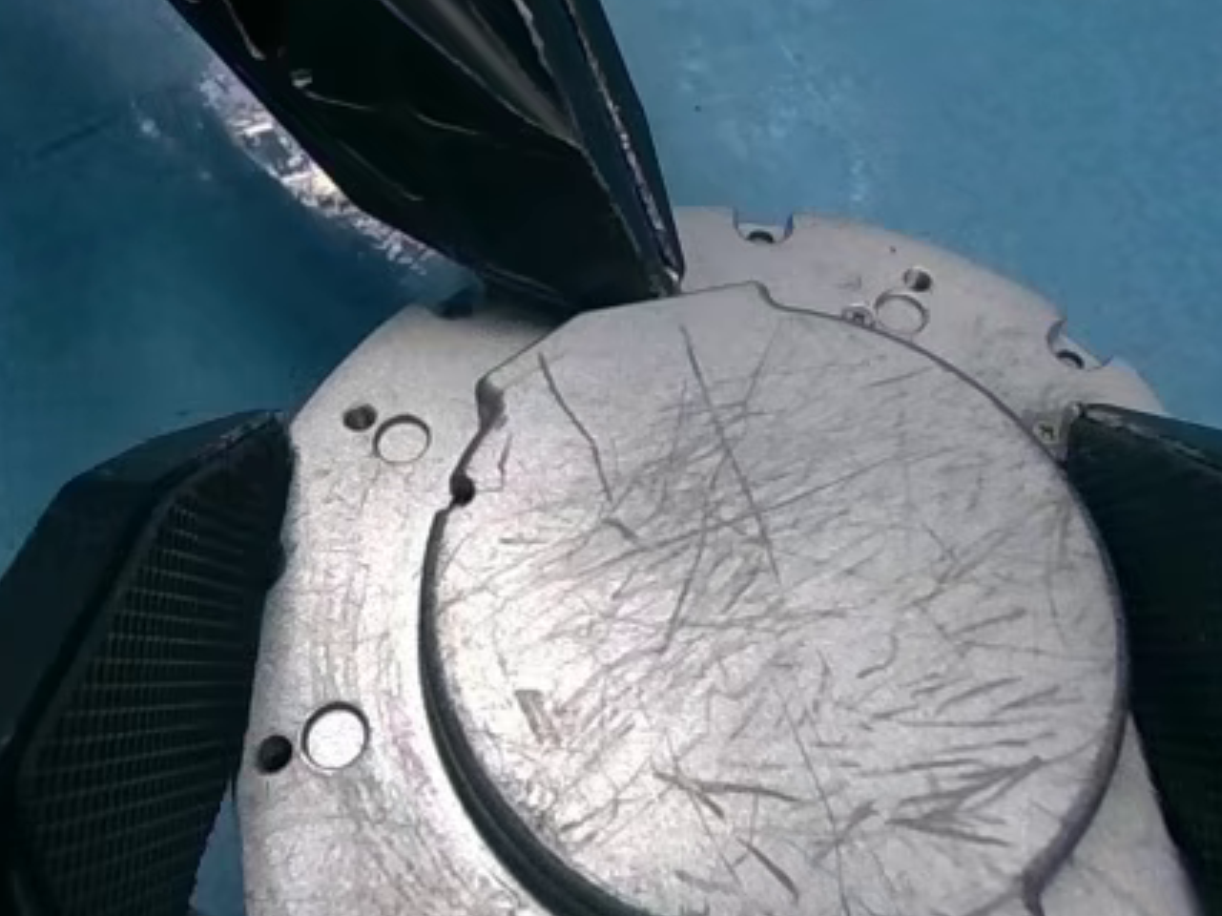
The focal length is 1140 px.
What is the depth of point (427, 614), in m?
0.09
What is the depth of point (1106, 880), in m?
0.07
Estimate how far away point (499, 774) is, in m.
0.08
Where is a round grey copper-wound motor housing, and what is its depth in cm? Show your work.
Position in the image: (693, 636)
Opposite edges: (267, 609), (1114, 609)
Apparent span = 1114 - 267 = 847 px
Physical span ≈ 6.4 cm
Distance = focal length · physical span / apparent span = 1140 · 6.4 / 847 = 8.6 cm
